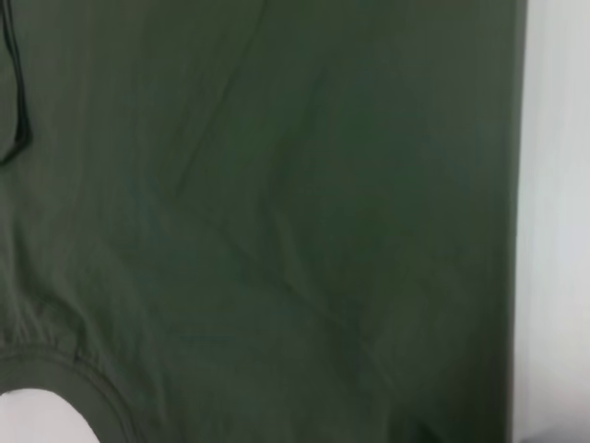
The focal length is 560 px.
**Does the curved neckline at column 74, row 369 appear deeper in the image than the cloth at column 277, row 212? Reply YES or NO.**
YES

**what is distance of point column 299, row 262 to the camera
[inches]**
roughly 9.3 inches

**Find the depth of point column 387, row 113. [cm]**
roughly 21.5 centimeters

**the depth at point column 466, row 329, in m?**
roughly 0.196 meters

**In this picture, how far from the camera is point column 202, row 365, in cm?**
roughly 26.7 centimeters

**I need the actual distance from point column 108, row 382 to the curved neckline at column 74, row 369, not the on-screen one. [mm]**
roughly 31 millimeters

